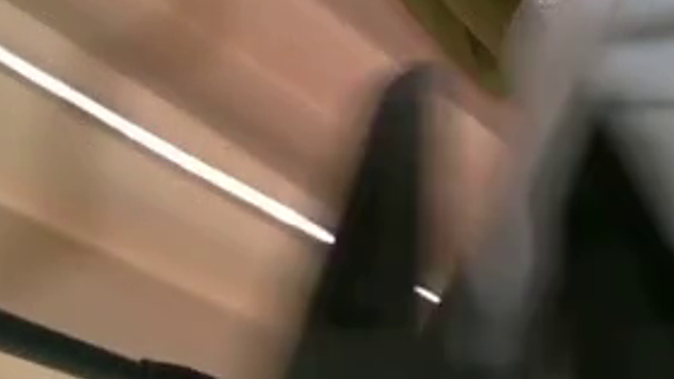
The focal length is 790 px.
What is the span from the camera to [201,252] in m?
0.73

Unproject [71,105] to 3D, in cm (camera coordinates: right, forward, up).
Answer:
(-20.4, 63.1, 6.7)

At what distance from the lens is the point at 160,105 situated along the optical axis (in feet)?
2.19

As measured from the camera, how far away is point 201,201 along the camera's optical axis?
714 mm

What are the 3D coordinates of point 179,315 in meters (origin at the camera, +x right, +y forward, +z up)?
(-0.141, 0.755, -0.115)

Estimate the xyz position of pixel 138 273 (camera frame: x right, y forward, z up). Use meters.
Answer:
(-0.170, 0.717, -0.073)

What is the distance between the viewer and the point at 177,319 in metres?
0.76

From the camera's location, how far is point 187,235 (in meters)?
0.72

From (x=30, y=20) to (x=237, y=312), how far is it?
33.4 cm

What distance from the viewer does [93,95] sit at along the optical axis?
63.9cm

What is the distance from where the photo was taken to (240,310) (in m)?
0.78

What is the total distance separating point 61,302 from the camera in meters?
0.70

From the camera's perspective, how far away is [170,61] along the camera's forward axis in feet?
2.16
